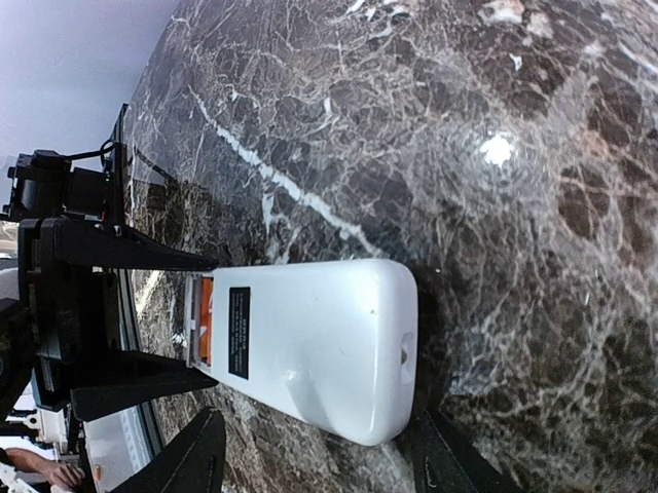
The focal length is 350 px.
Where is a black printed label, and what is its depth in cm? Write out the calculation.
Pixel: (239, 295)
Edges: (237, 375), (240, 287)
Size in pixels = √((240 - 237)² + (375 - 287)²) = 88 px
Physical size ≈ 3.6 cm
Distance = focal length × physical size / size in pixels = 350 × 3.6 / 88 = 14.3 cm
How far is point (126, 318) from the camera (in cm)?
32.3
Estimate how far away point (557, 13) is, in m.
0.076
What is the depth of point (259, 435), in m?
0.151
